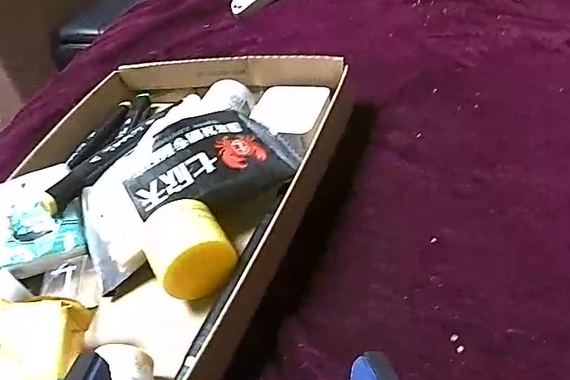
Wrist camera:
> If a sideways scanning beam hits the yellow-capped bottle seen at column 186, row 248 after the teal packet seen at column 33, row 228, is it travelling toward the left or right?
right
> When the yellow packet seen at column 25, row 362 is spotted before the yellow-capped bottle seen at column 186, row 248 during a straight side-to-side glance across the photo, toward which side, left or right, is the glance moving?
right
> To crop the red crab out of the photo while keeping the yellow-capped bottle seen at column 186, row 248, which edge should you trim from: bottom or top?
top
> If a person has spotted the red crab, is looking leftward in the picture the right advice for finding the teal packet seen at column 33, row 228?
yes
